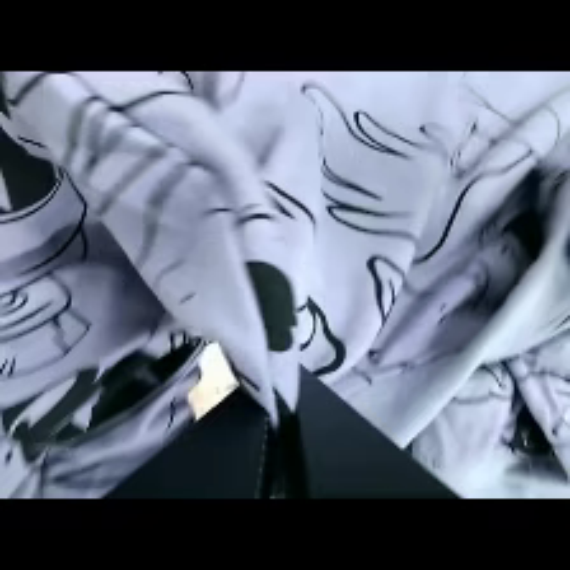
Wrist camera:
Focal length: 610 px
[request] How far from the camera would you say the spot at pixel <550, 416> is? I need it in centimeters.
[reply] 34.8 cm
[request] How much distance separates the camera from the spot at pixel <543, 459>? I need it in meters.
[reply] 0.373 m
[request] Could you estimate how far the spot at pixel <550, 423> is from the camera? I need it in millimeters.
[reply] 350 mm
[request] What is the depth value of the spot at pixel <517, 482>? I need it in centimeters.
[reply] 37.1 cm
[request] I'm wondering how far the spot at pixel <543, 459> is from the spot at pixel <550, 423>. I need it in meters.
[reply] 0.036 m
